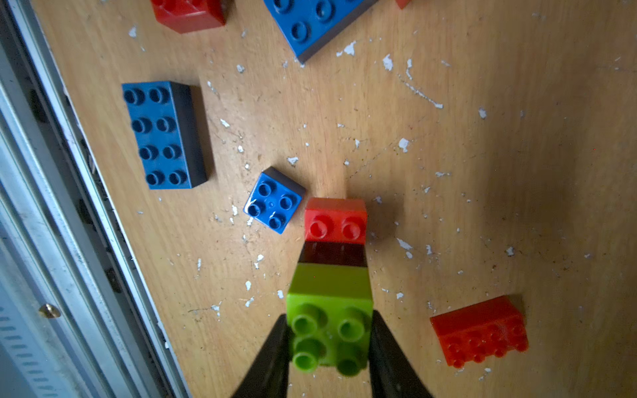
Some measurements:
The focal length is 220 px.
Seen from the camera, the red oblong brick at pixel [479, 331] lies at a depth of 7 in.
